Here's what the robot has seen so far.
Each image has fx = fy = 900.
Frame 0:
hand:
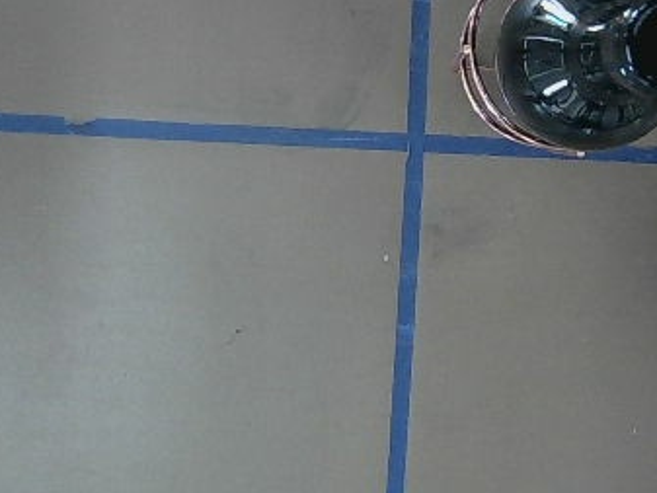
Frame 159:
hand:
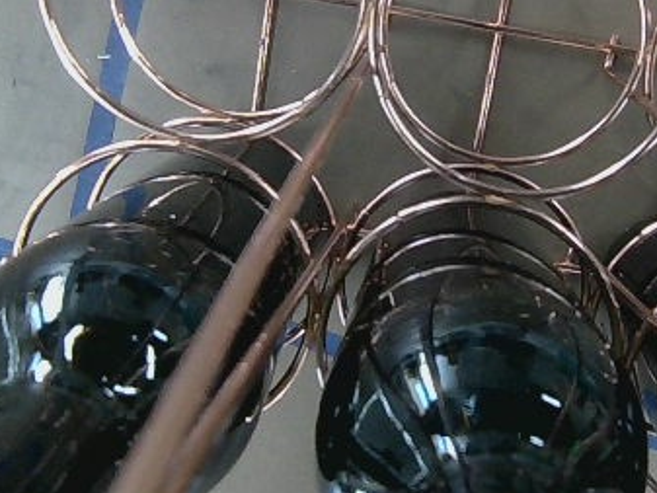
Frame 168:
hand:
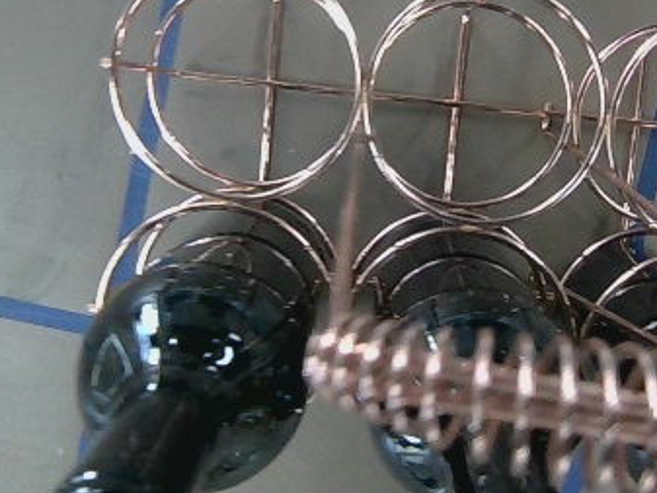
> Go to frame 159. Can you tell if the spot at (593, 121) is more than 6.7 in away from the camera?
Yes.
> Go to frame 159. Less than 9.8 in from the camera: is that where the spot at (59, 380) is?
Yes.
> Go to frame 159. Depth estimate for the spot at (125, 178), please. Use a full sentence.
The depth at the spot at (125, 178) is 14.5 in.
